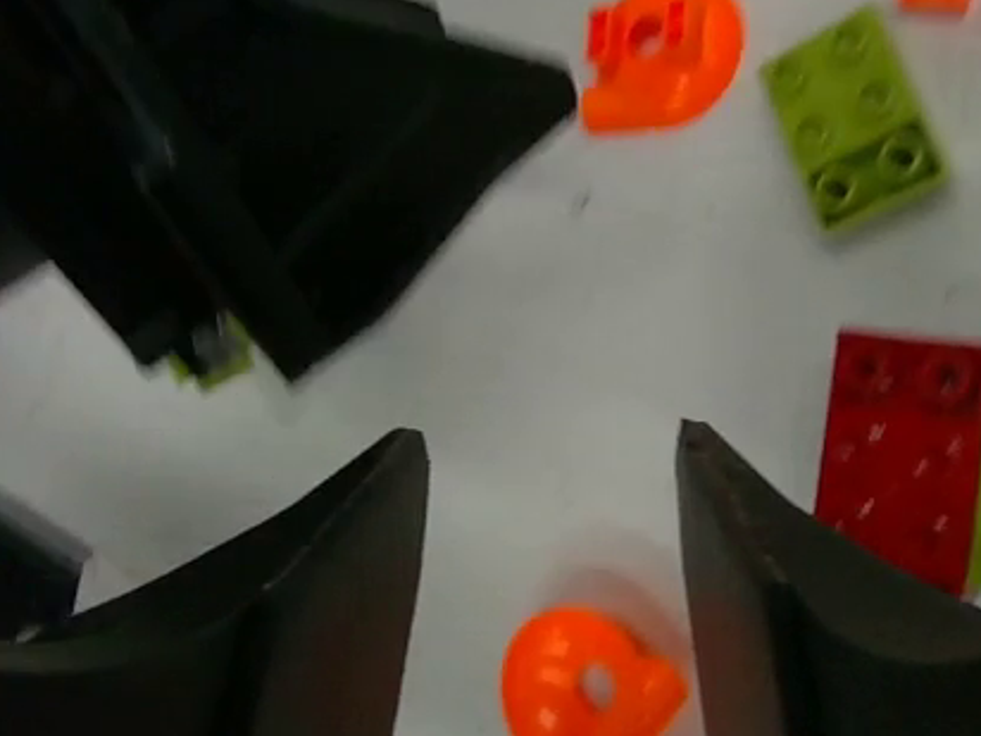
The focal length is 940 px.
Q: How wide does the lime green brick at (867, 156) measure?
A: 0.030 m.
Q: Estimate the camera's range to the lime green brick at (867, 156).
A: 0.220 m.
Q: need distance the translucent orange round lego at (591, 699) to the lime green brick at (867, 156)
A: 0.157 m.
